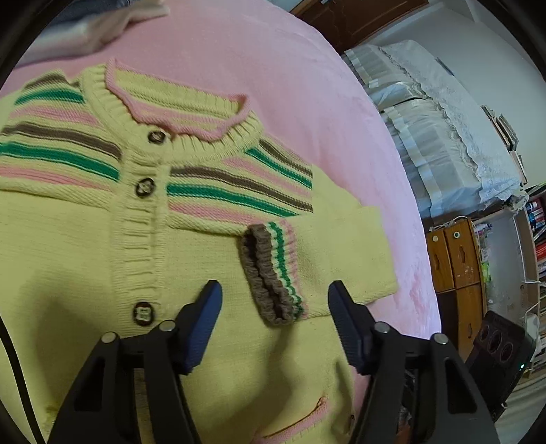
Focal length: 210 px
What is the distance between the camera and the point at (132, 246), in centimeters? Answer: 9.5
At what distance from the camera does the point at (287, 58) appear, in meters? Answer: 0.340
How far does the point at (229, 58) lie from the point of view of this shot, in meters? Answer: 0.221
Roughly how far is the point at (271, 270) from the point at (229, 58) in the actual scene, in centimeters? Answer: 27.1
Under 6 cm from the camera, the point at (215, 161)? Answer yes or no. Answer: No
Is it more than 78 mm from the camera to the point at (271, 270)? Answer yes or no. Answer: Yes
